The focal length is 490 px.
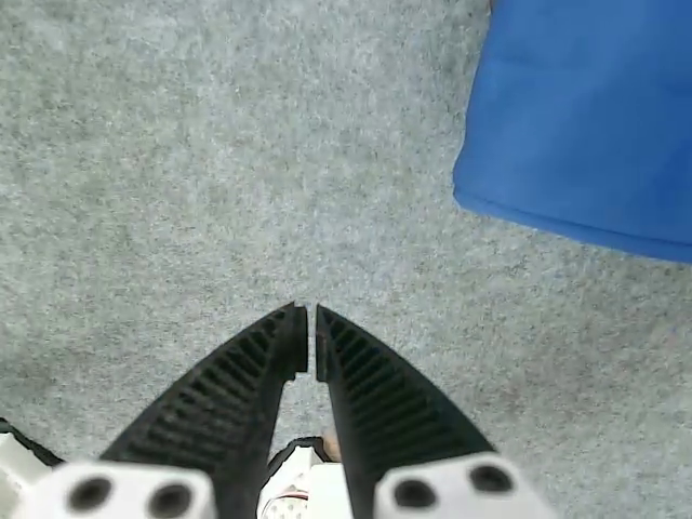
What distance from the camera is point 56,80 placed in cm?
19.1

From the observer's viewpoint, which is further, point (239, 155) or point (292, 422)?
point (292, 422)

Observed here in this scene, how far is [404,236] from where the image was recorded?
21.5cm

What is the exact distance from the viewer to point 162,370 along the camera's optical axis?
25.8 centimetres

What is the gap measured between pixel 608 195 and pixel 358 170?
0.094 m

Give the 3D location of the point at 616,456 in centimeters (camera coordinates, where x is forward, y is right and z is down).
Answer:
(26.8, 15.0, 11.0)

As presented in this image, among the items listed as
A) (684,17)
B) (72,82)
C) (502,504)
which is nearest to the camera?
(502,504)

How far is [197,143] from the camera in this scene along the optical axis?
200 mm

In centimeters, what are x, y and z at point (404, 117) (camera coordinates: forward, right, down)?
(19.1, 2.5, -5.3)

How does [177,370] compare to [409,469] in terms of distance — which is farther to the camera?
[177,370]

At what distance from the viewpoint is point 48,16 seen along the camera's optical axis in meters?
0.181

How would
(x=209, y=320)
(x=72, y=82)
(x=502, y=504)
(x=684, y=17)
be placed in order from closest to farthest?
1. (x=502, y=504)
2. (x=684, y=17)
3. (x=72, y=82)
4. (x=209, y=320)

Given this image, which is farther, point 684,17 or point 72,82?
point 72,82

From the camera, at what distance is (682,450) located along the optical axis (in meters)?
0.264

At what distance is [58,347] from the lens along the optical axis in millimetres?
254

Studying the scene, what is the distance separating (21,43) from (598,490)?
357 millimetres

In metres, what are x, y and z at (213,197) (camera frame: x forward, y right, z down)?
(0.211, -0.055, -0.024)

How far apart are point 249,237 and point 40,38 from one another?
4.27 inches

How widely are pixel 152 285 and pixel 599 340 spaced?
0.698ft

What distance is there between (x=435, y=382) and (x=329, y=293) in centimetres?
7.5

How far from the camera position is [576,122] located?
135 millimetres

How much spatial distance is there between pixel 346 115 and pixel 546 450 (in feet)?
0.688

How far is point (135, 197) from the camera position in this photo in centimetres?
21.3
